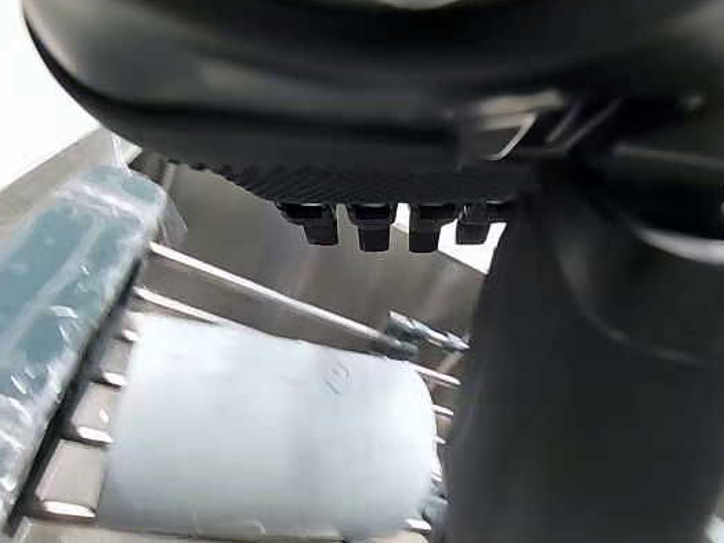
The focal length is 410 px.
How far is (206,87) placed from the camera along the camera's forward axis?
51 mm

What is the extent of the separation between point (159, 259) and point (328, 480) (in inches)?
6.07

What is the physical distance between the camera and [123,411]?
0.122 meters

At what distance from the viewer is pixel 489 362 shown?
0.063 m

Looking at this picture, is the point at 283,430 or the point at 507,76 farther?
the point at 283,430

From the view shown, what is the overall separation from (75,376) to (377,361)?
0.103 metres

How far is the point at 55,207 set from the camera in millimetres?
140

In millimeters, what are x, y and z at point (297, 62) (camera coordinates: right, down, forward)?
(-7, -22, 47)

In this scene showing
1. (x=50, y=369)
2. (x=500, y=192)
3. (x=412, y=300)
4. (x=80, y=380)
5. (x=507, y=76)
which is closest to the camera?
(x=507, y=76)

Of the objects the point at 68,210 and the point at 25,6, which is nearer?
the point at 25,6

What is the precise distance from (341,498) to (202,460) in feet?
0.153

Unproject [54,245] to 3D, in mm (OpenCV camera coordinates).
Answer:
(-92, -7, 130)

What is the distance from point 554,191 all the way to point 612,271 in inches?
0.52

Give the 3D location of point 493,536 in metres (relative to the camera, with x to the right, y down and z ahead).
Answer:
(0.022, 0.044, 0.063)

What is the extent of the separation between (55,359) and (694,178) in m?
0.129

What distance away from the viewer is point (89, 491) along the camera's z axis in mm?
113

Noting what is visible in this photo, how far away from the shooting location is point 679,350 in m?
0.044

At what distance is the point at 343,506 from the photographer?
0.132m

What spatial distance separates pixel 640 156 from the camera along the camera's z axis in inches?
1.80

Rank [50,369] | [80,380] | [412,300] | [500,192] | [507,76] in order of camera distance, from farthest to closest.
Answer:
[412,300], [80,380], [50,369], [500,192], [507,76]

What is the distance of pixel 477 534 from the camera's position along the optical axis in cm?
6.6

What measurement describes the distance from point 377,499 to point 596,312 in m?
0.118
